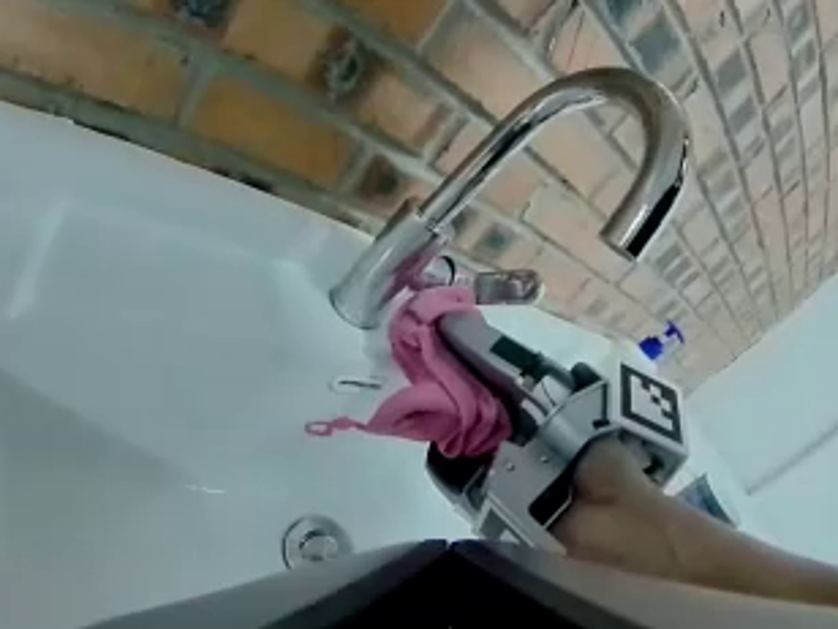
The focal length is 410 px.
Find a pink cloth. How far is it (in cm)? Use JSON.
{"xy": [444, 407], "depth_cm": 25.9}
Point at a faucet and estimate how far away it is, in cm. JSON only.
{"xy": [398, 260], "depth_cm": 30.3}
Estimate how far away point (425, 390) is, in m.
0.262
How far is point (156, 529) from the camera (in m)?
0.192
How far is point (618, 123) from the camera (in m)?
0.347
